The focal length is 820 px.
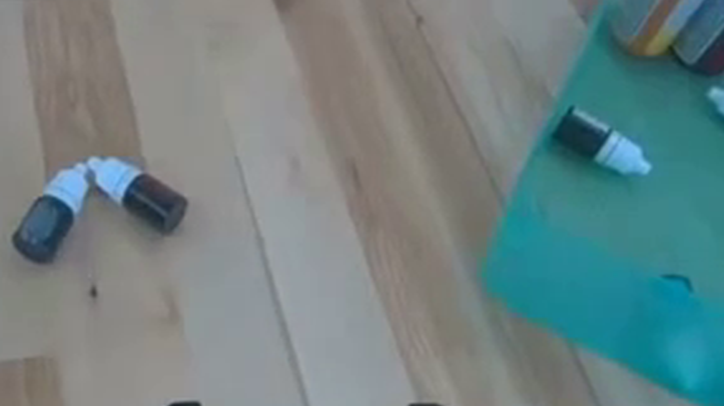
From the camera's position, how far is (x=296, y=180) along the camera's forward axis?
0.39m

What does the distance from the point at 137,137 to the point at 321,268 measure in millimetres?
108

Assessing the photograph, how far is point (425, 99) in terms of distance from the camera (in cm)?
44.0

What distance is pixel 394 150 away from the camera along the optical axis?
0.42 metres

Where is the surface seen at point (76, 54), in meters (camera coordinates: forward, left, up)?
(0.405, 0.144, 0.075)

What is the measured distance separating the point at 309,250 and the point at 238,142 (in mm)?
67

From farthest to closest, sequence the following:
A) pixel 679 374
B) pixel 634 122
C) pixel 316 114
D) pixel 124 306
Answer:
pixel 634 122 → pixel 316 114 → pixel 679 374 → pixel 124 306

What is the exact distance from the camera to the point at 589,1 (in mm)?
516

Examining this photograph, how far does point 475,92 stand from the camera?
0.45 meters

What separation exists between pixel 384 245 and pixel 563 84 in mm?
155

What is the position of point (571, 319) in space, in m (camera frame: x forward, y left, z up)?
(0.361, -0.086, -0.050)

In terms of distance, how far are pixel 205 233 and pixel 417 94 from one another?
14.3 centimetres

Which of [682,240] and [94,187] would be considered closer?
[94,187]

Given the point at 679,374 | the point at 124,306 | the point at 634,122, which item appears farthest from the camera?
the point at 634,122

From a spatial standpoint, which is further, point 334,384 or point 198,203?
point 198,203

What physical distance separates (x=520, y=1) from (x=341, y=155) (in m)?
0.17

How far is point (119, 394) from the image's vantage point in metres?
0.31

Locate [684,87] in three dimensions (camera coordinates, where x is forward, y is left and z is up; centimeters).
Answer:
(48.8, -17.2, 6.1)

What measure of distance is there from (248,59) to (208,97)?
35mm

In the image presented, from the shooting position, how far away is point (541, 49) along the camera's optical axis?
0.48 meters

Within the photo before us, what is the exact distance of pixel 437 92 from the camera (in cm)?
44.6

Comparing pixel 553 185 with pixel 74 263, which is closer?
pixel 74 263

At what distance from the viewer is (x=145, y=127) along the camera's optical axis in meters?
0.39
